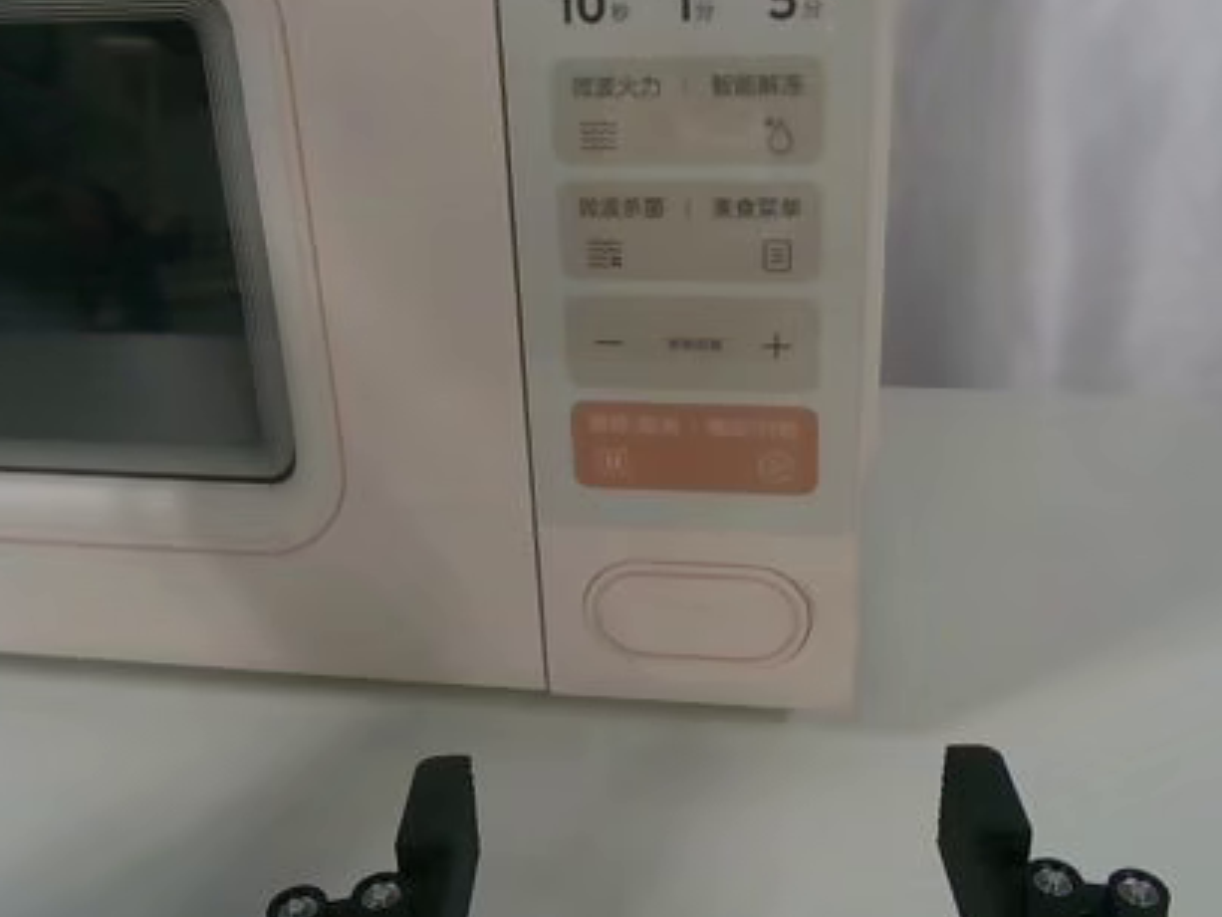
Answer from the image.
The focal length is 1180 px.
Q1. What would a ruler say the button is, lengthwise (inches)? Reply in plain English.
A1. I make the button about 2.3 in.

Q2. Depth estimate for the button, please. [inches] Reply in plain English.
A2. Around 11.8 in.

